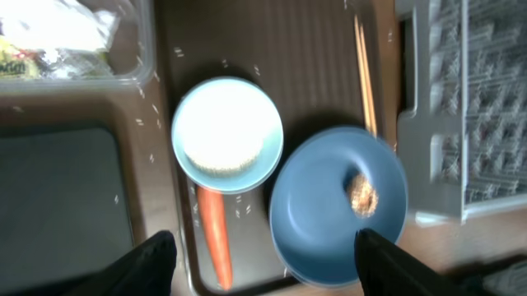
Of the gripper's right or left sides in the wrist camera view, which one has the carrot? left
Would telling the robot to swing its gripper rightward in the camera frame send it toward it or away from it, with respect to the carrot? away from it
